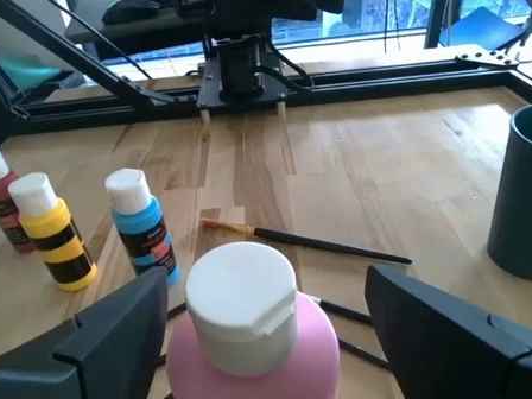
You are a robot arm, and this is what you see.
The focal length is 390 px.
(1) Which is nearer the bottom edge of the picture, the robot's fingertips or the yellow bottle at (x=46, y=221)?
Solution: the robot's fingertips
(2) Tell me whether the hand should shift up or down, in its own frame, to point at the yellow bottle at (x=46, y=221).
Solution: down
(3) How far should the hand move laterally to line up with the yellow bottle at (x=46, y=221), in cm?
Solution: 15 cm left
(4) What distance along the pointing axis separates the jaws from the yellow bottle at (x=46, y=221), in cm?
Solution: 16 cm
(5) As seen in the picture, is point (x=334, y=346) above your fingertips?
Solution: no
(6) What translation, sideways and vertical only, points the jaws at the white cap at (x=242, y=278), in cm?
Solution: 1 cm left, 1 cm up
